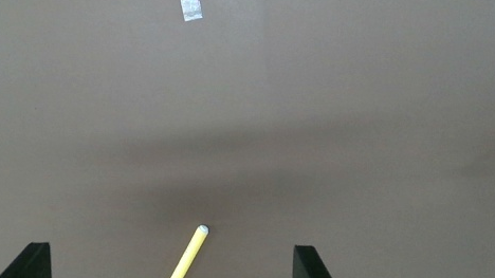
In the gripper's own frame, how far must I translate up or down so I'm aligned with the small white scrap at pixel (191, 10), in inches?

The up/down offset of the small white scrap at pixel (191, 10) from the tool axis, in gripper coordinates, is 5.7in up.

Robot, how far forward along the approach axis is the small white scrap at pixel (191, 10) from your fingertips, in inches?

For the fingertips to be even with the small white scrap at pixel (191, 10), the arm must advance 15.2in.

